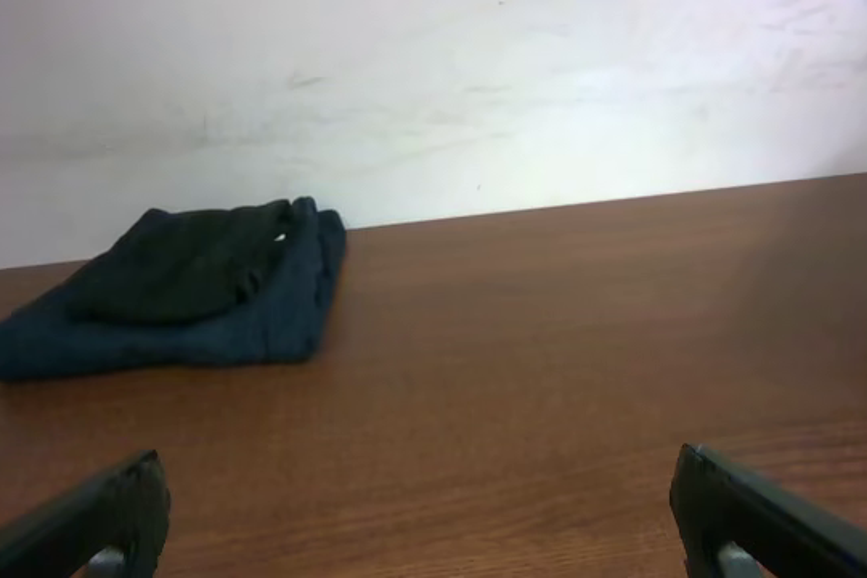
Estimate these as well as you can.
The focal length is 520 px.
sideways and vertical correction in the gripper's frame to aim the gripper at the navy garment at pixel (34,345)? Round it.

30 centimeters to the left / 14 centimeters down

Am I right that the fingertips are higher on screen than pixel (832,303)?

no

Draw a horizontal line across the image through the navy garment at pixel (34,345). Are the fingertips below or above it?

below

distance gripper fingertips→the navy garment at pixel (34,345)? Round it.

42 centimeters

